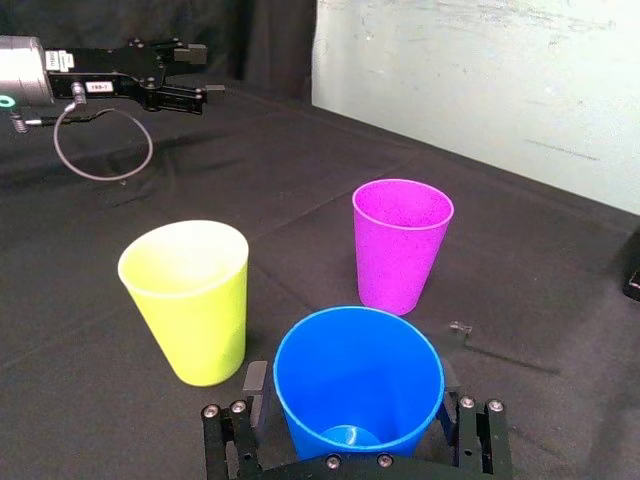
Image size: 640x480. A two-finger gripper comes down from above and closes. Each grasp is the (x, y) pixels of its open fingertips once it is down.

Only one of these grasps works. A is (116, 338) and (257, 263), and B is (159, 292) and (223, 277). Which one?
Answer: A

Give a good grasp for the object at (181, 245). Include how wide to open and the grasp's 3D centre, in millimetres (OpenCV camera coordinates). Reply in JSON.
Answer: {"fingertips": [[112, 318], [269, 279]], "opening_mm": 85, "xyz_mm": [-70, 28, 216]}

